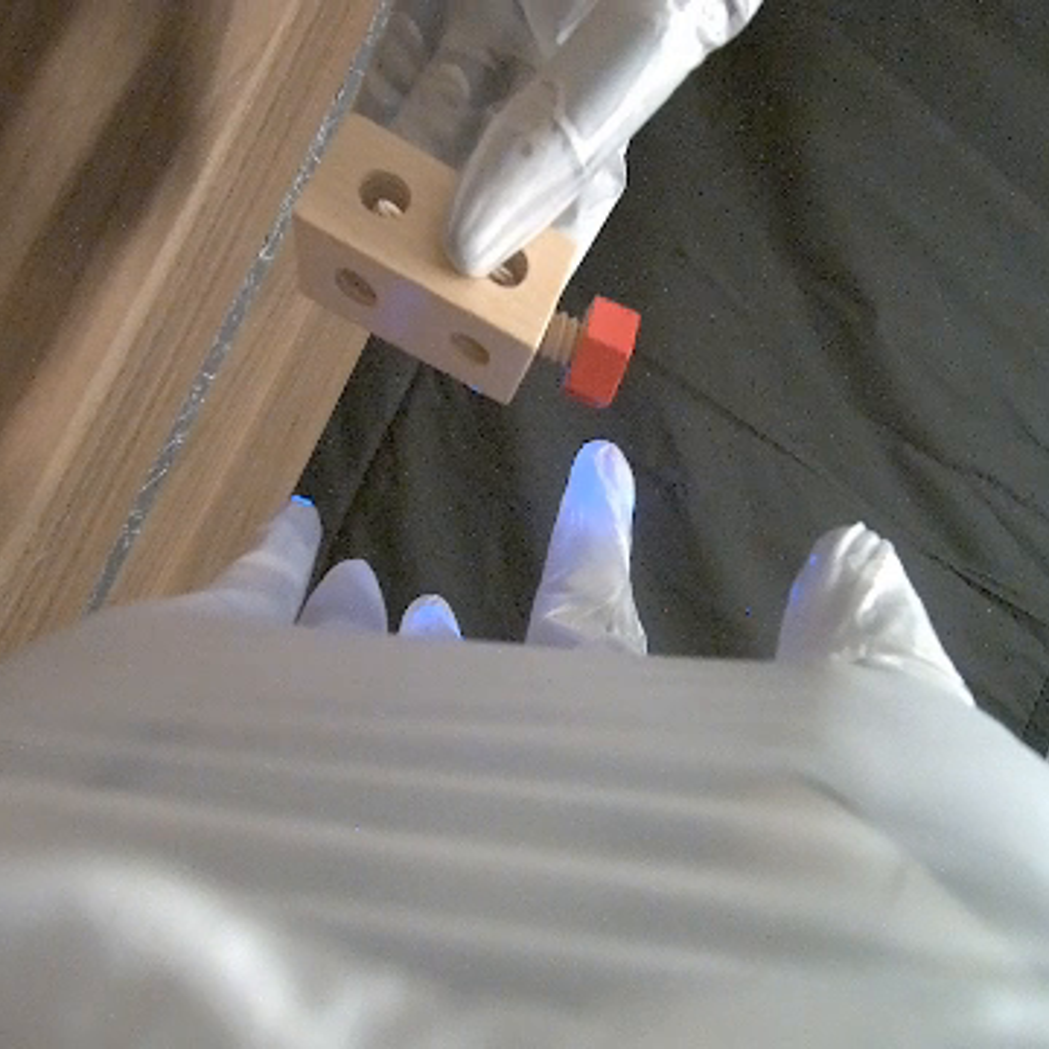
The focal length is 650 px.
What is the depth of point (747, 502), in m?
0.66
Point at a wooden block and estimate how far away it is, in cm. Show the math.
Location: (464, 321)
Endpoints: (304, 190), (546, 324)
Span in the image = √((546 - 304)² + (324 - 190)²) = 277 px
True span ≈ 6.0 cm
Depth = focal length · true span / span in the image = 650 · 6.0 / 277 = 14.1 cm
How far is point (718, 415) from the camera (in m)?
0.66
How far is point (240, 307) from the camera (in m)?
0.34
